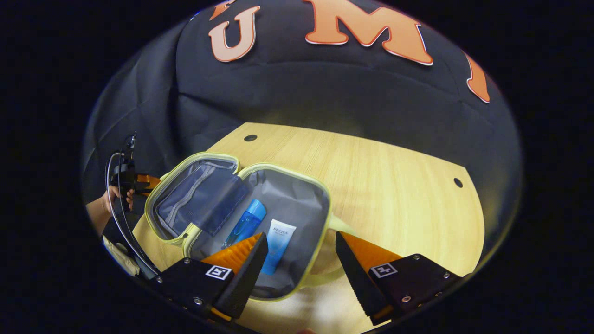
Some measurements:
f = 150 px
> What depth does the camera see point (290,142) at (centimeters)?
53.5
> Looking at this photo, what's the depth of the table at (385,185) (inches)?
14.4
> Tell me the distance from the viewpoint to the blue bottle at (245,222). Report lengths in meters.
0.260
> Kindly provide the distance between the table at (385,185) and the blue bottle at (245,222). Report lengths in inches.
14.5
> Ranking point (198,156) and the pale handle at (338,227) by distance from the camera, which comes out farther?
point (198,156)
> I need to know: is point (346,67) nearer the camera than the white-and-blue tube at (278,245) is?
no
